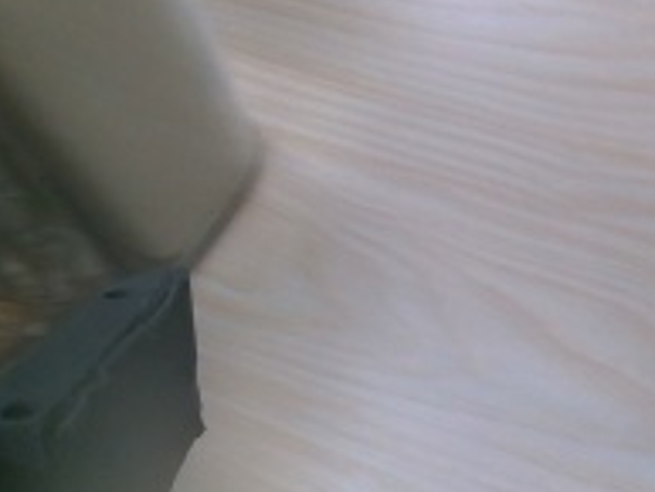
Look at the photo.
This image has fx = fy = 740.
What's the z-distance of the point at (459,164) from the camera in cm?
Approximately 22.7cm
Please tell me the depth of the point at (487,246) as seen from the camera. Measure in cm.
Approximately 20.6cm
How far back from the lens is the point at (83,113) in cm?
Approximately 18.0cm
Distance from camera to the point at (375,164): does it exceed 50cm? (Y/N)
N
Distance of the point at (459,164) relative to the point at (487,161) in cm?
Approximately 0.8cm
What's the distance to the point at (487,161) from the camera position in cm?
Approximately 22.5cm
